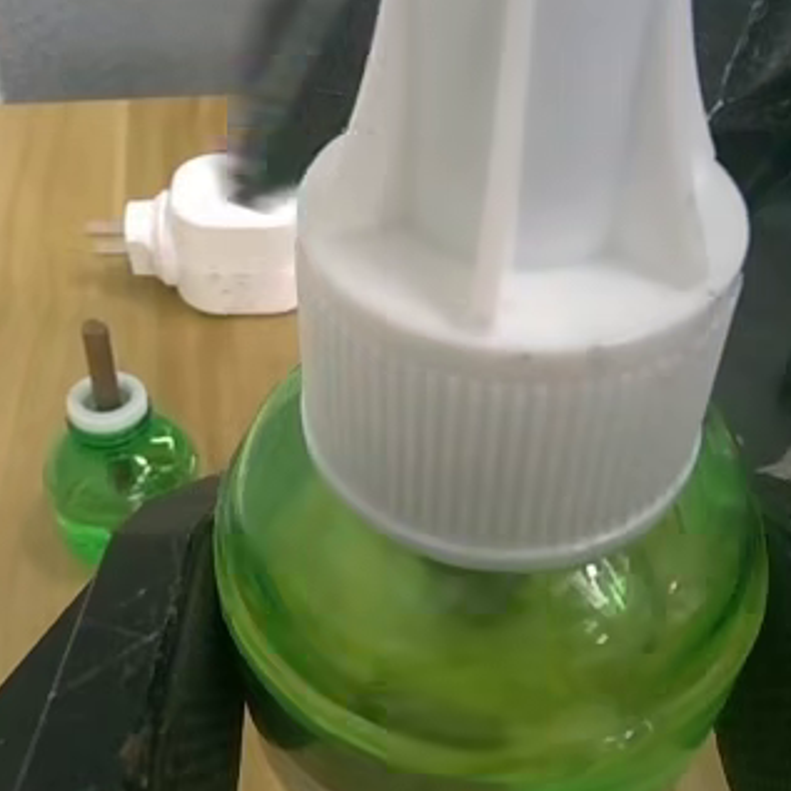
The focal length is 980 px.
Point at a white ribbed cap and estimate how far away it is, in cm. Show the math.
Position in the image: (522, 225)
Endpoints: (300, 193), (737, 193)
Size in pixels = 737 - 300 = 437 px
Actual size ≈ 2.6 cm
Depth = focal length * actual size / size in pixels = 980 * 2.6 / 437 = 5.8 cm
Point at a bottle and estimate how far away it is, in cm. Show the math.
Position in the image: (123, 452)
Endpoints: (45, 478), (149, 400)
Size in pixels = sqrt((149 - 45)^2 + (478 - 400)^2) = 130 px
Actual size ≈ 3.6 cm
Depth = focal length * actual size / size in pixels = 980 * 3.6 / 130 = 27.1 cm
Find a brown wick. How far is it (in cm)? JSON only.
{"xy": [96, 338], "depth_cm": 24.1}
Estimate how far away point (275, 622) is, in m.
0.069
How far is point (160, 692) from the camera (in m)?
0.061
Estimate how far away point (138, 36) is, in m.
0.598
